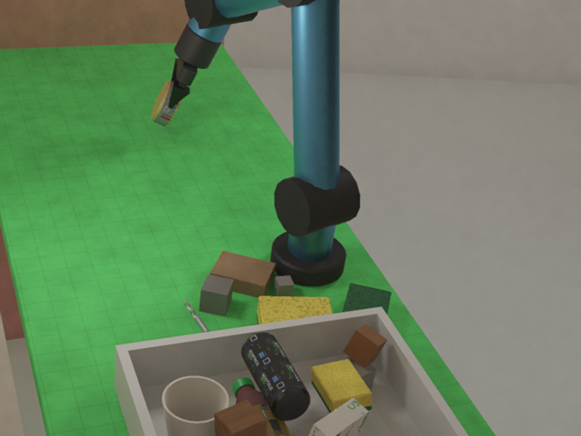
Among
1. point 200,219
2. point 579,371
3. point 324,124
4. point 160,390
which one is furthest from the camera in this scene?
point 579,371

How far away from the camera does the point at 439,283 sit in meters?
3.139

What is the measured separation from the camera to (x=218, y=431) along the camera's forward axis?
122.8cm

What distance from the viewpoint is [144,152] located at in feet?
6.298

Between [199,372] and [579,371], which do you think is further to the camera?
[579,371]

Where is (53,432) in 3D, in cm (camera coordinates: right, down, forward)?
(-31.0, 28.0, 129.5)

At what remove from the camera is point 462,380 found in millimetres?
2767

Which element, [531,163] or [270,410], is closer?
[270,410]

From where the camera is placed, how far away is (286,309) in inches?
59.30

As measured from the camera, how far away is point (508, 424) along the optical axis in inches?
104.05

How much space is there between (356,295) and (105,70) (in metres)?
0.927

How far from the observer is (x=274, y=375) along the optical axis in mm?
1274

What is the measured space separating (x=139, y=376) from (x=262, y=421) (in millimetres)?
237

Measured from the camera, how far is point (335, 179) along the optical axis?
156.5cm

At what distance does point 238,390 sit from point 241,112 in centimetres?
89.1

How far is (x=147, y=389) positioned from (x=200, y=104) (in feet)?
2.898

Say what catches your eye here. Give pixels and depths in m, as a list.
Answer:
- can (162, 107): 1.869 m
- box (245, 273): 1.588 m

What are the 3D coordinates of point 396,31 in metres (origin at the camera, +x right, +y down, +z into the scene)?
(0.463, -0.810, 4.308)
